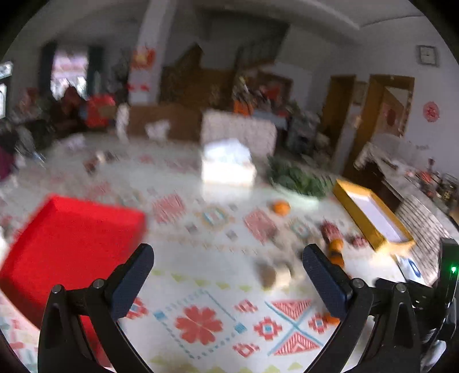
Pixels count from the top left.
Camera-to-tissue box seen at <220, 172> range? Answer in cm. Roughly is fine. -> 42cm
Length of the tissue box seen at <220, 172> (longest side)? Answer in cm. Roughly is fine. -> 14cm
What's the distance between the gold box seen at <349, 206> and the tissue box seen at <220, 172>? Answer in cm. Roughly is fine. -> 39cm
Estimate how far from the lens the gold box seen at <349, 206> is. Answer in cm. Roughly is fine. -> 44cm
